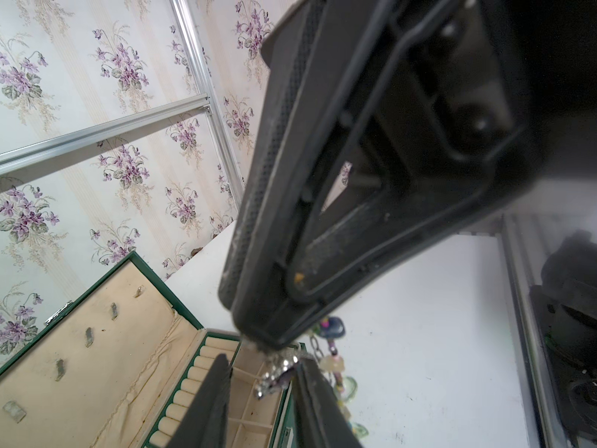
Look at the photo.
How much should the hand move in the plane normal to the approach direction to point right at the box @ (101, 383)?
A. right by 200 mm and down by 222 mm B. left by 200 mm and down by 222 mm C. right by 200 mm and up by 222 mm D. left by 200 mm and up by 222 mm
B
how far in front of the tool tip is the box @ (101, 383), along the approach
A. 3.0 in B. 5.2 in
B
